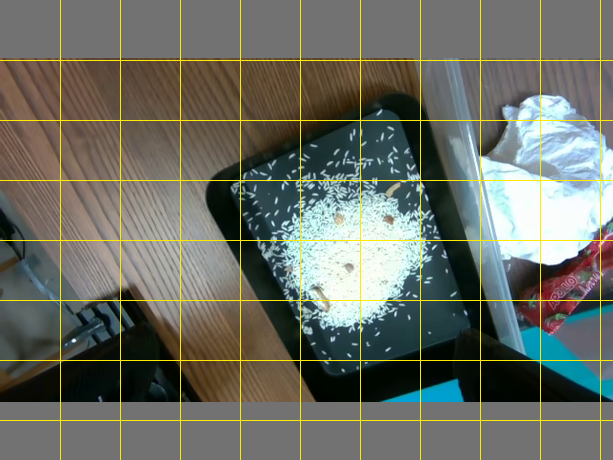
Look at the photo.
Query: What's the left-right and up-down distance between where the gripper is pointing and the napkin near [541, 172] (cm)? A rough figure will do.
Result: 17 cm to the right, 1 cm up
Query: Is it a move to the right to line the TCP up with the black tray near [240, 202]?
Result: no
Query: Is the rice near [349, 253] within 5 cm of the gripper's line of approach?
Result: no
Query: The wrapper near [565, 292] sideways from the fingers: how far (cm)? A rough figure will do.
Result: 22 cm to the right
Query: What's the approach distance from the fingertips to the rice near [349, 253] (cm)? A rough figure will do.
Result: 19 cm
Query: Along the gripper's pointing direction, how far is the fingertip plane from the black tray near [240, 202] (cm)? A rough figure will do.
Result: 21 cm
